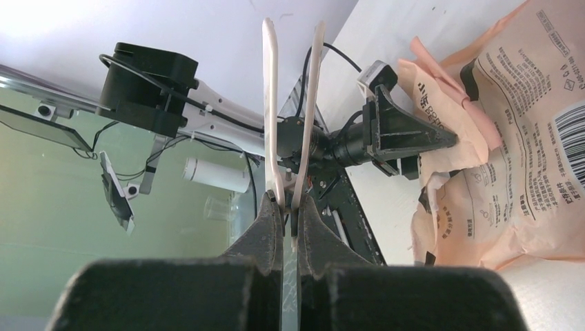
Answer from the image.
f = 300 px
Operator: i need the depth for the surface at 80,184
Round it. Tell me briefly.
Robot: Maybe 51 inches.
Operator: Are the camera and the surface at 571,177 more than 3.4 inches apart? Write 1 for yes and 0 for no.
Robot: 1
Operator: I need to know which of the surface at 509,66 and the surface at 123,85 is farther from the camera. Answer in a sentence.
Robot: The surface at 123,85 lies farther out.
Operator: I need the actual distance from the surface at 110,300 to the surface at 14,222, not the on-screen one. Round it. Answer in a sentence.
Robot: It's about 69 inches.
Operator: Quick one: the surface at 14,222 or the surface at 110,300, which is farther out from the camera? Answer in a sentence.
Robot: The surface at 14,222 is further away.
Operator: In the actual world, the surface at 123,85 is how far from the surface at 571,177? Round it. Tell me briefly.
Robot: Approximately 17 inches.
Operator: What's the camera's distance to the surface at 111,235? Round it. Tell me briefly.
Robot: 55 inches, roughly.
